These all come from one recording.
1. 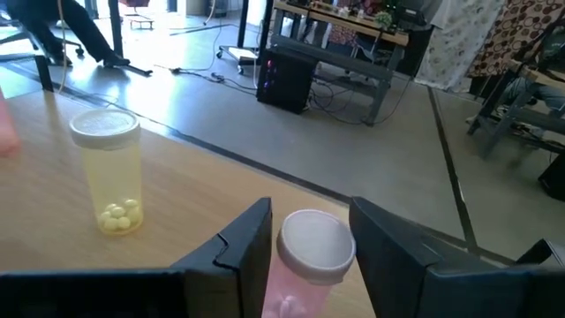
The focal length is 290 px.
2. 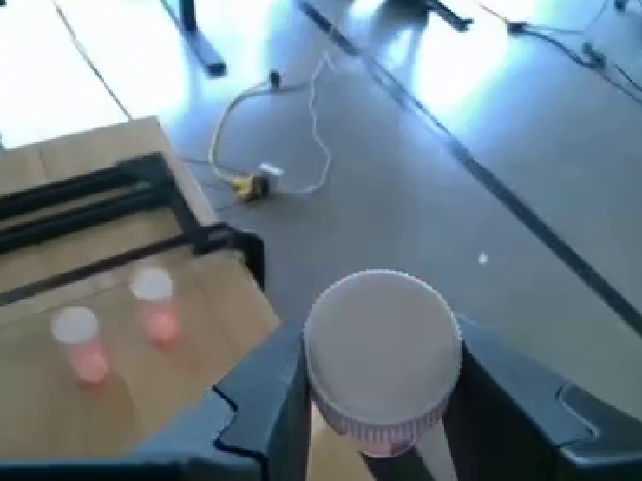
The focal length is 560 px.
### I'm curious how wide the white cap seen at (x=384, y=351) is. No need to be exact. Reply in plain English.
The white cap seen at (x=384, y=351): about 0.03 meters.

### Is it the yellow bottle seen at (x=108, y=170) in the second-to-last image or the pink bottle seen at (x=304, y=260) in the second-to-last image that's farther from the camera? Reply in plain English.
It would be the yellow bottle.

